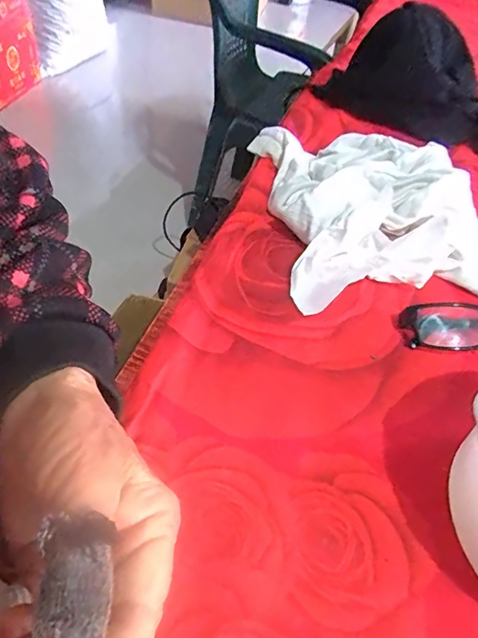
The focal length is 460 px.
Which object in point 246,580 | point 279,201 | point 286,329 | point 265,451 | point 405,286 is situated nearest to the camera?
point 246,580

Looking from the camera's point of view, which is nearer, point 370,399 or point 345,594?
point 345,594

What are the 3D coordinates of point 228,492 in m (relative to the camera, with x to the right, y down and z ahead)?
(-0.006, 0.101, 0.258)

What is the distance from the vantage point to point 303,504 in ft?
0.858

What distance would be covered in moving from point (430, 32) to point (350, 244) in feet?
1.194

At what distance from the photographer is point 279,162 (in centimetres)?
51.6

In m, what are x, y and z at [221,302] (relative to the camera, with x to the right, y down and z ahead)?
(-0.014, -0.012, 0.363)

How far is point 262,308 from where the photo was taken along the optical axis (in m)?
0.364

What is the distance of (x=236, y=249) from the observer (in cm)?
40.7

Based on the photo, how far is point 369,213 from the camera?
0.407 m

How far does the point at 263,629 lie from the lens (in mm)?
214

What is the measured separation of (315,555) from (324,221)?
269 mm

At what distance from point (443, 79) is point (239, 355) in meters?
0.510

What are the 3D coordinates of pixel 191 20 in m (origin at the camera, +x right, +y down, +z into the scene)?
(-0.214, -1.335, 2.142)

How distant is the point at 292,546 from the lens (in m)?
0.244

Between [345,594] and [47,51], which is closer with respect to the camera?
[345,594]

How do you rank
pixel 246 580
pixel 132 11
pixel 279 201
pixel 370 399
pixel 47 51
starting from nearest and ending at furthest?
1. pixel 246 580
2. pixel 370 399
3. pixel 279 201
4. pixel 47 51
5. pixel 132 11

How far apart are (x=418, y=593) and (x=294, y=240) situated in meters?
0.292

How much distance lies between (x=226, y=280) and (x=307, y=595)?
23.6 cm

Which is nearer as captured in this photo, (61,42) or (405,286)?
(405,286)

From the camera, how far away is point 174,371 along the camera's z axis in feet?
1.026

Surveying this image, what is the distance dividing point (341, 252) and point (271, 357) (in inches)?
4.69

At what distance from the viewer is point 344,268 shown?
0.386 m
